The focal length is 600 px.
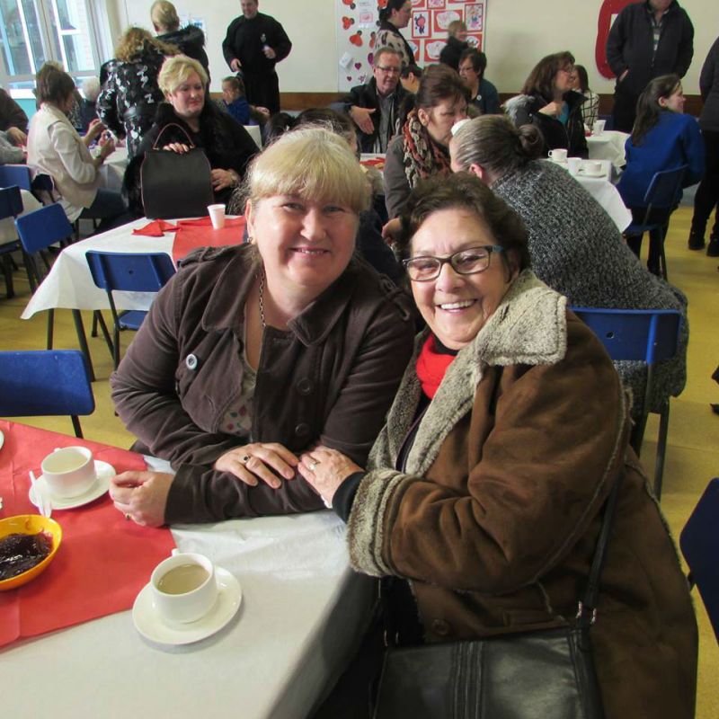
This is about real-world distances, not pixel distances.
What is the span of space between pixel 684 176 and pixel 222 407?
419 centimetres

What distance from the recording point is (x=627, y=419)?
3.15 feet

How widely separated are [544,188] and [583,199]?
0.13 meters

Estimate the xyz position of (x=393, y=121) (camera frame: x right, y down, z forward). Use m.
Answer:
(0.28, -2.00, 5.01)

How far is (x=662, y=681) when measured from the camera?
91 centimetres

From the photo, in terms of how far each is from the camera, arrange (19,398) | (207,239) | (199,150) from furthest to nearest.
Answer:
(199,150)
(207,239)
(19,398)

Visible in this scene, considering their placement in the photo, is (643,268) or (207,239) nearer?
(643,268)

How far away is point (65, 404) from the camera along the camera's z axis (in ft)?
5.17

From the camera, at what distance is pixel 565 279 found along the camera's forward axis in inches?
76.0

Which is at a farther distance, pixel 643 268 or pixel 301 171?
pixel 643 268

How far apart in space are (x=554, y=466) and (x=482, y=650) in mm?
300

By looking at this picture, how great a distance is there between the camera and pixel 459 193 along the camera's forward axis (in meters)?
1.16

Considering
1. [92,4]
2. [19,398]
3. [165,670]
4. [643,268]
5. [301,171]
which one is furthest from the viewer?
[92,4]

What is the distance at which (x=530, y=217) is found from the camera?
1948 millimetres

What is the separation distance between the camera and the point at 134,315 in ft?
9.26

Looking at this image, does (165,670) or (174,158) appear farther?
(174,158)

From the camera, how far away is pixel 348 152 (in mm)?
1346

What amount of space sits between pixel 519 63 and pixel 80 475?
7850 millimetres

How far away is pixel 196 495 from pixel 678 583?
0.82m

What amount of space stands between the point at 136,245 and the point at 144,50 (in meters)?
1.83

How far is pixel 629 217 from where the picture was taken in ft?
12.1

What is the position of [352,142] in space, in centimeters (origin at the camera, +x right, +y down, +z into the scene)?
(-3, -95, 260)

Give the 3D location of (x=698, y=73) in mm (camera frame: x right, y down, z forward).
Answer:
(3878, -3272, 6820)
